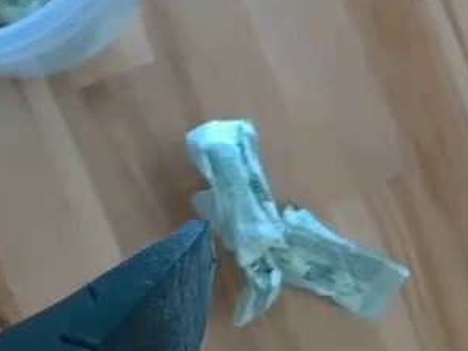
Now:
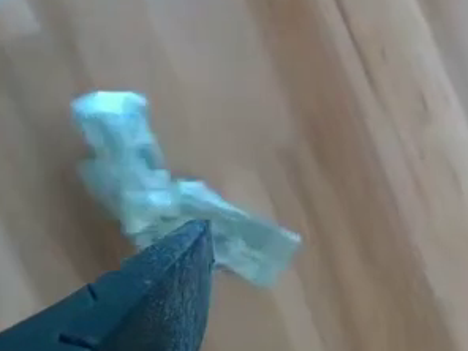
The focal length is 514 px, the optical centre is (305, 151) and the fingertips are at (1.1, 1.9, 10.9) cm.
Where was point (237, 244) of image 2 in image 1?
[343, 276]
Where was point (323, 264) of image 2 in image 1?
[431, 297]
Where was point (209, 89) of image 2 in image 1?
[317, 115]
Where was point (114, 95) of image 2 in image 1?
[227, 125]
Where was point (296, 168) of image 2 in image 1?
[406, 197]
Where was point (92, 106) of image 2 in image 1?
[205, 137]
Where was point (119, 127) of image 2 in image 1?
[231, 158]
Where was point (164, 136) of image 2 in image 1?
[272, 166]
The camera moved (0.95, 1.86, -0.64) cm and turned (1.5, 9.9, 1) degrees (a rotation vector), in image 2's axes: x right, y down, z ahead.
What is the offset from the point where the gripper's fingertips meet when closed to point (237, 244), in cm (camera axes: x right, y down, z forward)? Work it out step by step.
Same point in image 1: (343, 276)
Lens distortion: small
With the camera's turn undone = (343, 276) rotated by (-1.5, -9.9, -1) degrees = (256, 291)
Shift in y = 291 - 244 = 47 px
Pixels from centre = 291 - 151 = 140 px
Depth = (focal length × move down - pixels from centre × move ahead) / shift = (514 × 1.86 - 140 × (-0.64)) / 47 = (956.04 - (-89.6)) / 47 = 1045.64 / 47 = 22.2 cm
Right of the camera = (x - centre x) × depth / focal length = (237 - 305) × 22.2 / 514 = -2.9 cm
Down from the camera = (y - centre y) × depth / focal length = (244 - 151) × 22.2 / 514 = 4.0 cm
From the fingertips = (right, down, depth) - fingertips = (-2.9, 4.0, 22.2) - (1.1, 1.9, 10.9) = (-4.0, 2.1, 11.3) cm
Between the fingers? no
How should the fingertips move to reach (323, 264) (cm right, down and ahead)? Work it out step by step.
Same point in image 1: (431, 297)
Lens distortion: small
With the camera's turn undone = (431, 297) rotated by (-1.5, -9.9, -1) degrees = (343, 306)
Shift in y = 306 - 264 = 42 px
Pixels from centre = 306 - 151 = 155 px
Depth = (focal length × move down - pixels from centre × move ahead) / shift = (514 × 1.86 - 155 × (-0.64)) / 42 = (956.04 - (-99.2)) / 42 = 1055.24 / 42 = 25.1 cm
Right of the camera = (x - centre x) × depth / focal length = (323 - 305) × 25.1 / 514 = 0.9 cm
Down from the camera = (y - centre y) × depth / focal length = (264 - 151) × 25.1 / 514 = 5.5 cm
From the fingertips = (right, down, depth) - fingertips = (0.9, 5.5, 25.1) - (1.1, 1.9, 10.9) = (-0.2, 3.6, 14.2) cm
Between the fingers? no
